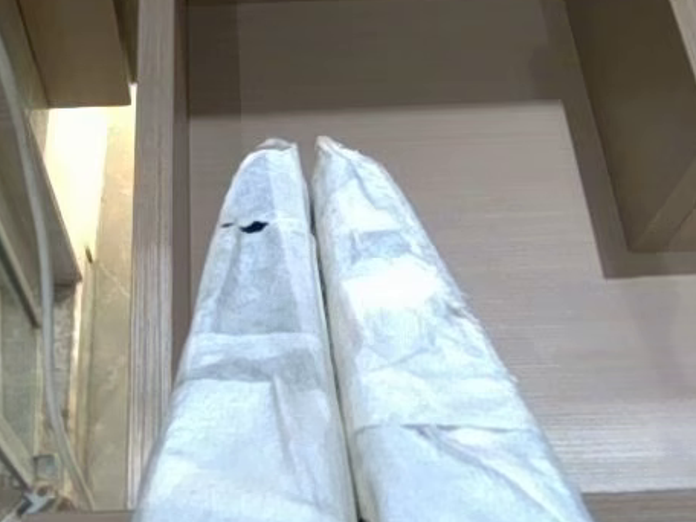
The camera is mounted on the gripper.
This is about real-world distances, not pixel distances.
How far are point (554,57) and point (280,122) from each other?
Around 17.0 cm

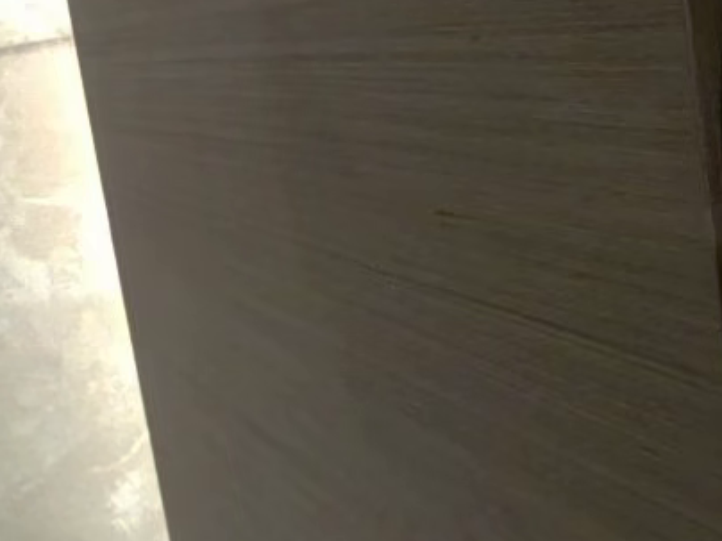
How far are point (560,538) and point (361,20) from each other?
Around 8.3 cm

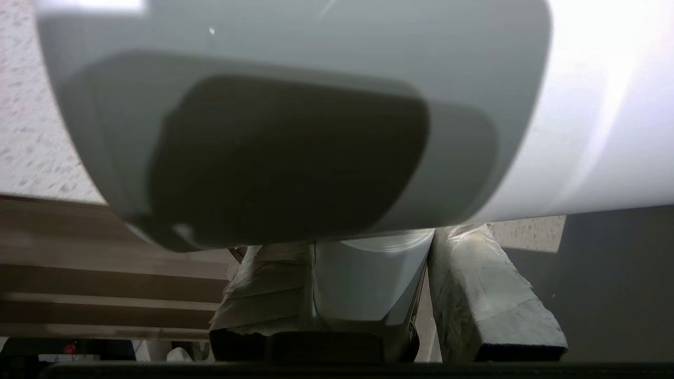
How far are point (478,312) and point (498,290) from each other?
Around 1.0 cm

